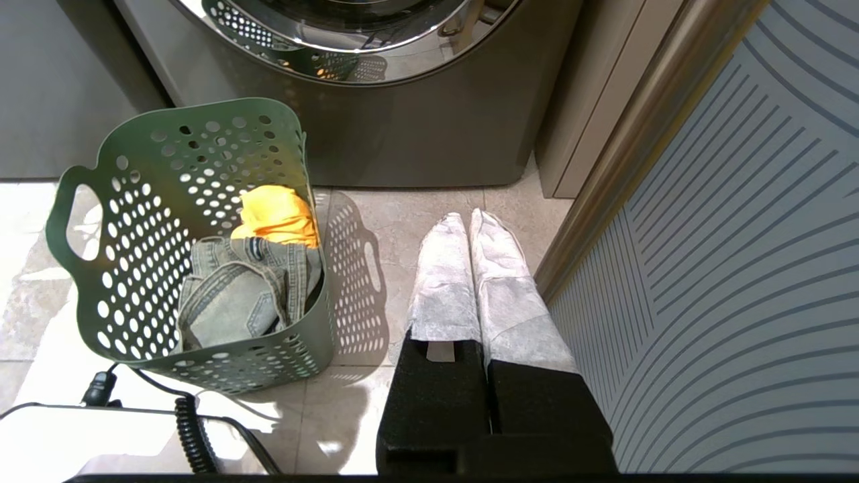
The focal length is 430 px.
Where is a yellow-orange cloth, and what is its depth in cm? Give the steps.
Position in the image: (278, 214)
Edges: (241, 210), (314, 218)
Apparent span = √((314 − 241)² + (218 − 210)²) = 73 px
Actual span ≈ 12.9 cm
Depth = focal length × actual span / apparent span = 430 × 12.9 / 73 = 76.0 cm
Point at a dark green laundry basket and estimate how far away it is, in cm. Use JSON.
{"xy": [134, 200], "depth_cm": 63.1}
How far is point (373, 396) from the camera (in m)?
0.729
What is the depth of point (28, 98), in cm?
73.8
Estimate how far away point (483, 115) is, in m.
0.765
